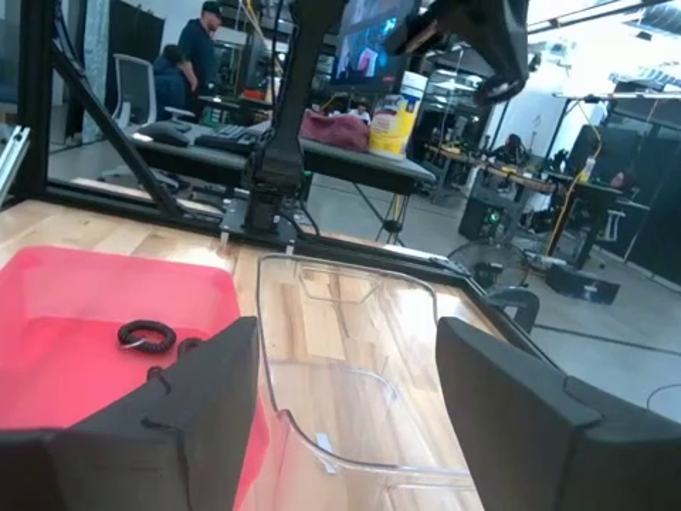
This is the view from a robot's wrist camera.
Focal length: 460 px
**From this vantage point, how far off is the point at (144, 280)?
A) 42.5 centimeters
B) 84.8 centimeters**
A

**Distance of the point at (454, 87) from the lens?
A) 314.5 centimeters
B) 735.7 centimeters
C) 481.0 centimeters
D) 1125.1 centimeters**
C

**Does the point at (260, 217) lie farther from the camera than the point at (379, 429)?
A) No
B) Yes**
B

